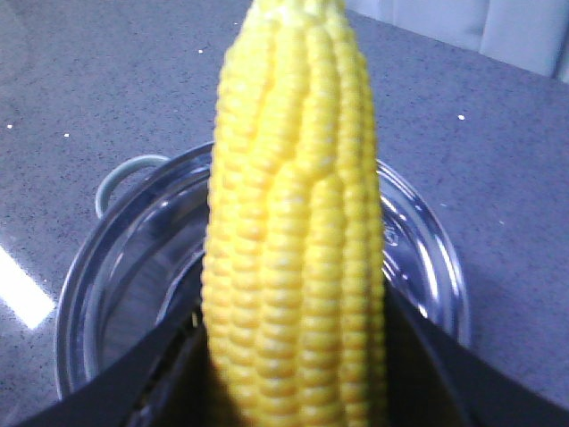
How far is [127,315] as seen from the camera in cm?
30.1

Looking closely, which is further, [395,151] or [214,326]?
[395,151]

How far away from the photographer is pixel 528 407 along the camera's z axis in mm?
64

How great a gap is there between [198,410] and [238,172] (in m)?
0.047

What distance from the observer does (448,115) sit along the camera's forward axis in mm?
479

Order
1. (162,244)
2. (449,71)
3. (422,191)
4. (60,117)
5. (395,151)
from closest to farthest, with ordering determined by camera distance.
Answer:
(162,244) < (422,191) < (395,151) < (449,71) < (60,117)

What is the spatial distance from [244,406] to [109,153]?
1.606 feet

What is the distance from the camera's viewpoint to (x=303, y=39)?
0.325 feet

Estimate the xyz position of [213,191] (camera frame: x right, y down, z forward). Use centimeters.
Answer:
(-1.6, -0.5, 10.0)

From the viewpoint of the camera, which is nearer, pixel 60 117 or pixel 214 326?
pixel 214 326

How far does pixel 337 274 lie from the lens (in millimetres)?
88

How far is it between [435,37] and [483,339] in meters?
0.371

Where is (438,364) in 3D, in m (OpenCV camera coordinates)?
(0.026, 0.025, 0.074)

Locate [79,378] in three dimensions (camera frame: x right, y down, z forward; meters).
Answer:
(-0.115, 0.092, 0.251)

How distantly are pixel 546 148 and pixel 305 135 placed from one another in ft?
1.417

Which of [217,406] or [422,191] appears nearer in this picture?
[217,406]

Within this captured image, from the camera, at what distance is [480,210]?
41.4cm

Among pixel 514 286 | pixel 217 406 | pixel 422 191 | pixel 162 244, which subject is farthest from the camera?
pixel 422 191

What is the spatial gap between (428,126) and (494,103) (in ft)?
0.252

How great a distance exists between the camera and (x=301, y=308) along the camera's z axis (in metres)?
0.086

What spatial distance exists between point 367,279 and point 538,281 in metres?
0.343

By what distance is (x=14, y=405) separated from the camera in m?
0.379

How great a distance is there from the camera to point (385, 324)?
9.5cm
